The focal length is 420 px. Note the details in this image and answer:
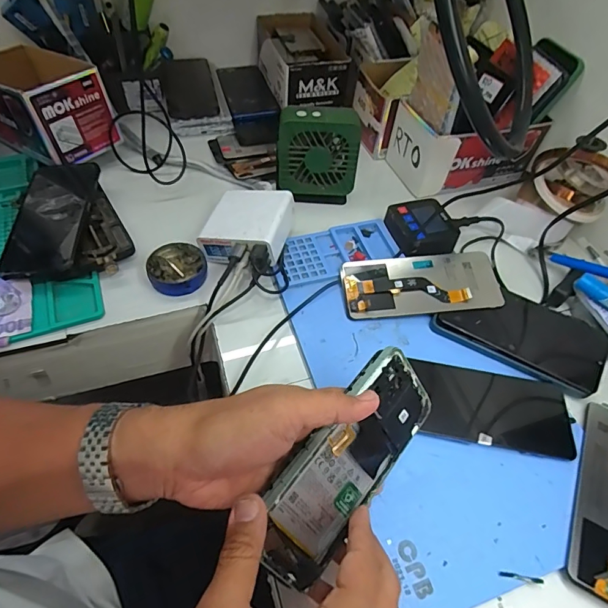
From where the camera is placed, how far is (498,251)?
1.751 feet

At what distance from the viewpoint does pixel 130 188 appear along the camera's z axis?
0.551 m

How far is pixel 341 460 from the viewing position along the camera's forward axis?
0.960 ft

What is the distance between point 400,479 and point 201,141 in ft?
1.724

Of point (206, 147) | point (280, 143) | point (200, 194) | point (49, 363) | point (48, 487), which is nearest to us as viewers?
point (48, 487)

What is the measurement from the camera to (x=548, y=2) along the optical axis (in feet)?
1.801

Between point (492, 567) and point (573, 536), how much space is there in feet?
0.242

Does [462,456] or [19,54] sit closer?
[462,456]

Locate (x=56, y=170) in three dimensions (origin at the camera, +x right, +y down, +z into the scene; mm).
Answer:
(-300, -162, 513)

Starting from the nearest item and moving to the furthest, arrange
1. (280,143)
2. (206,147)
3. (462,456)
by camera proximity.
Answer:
1. (462,456)
2. (280,143)
3. (206,147)

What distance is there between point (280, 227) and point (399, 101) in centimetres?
25.7

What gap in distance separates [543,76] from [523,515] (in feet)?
1.538

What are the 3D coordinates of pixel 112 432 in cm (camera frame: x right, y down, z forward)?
(-11.2, 7.5, 24.8)

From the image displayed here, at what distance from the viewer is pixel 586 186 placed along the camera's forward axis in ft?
1.599

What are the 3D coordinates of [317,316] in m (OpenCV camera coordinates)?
(0.014, 0.013, 0.438)

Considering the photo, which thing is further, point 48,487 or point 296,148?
point 296,148

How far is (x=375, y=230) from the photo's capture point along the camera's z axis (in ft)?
1.697

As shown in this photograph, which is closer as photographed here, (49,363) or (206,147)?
(49,363)

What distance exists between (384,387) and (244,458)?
0.397 ft

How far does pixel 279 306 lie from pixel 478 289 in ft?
0.691

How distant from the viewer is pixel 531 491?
13.89 inches

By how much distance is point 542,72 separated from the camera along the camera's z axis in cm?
49.0

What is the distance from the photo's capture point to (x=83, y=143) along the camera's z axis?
0.517 m
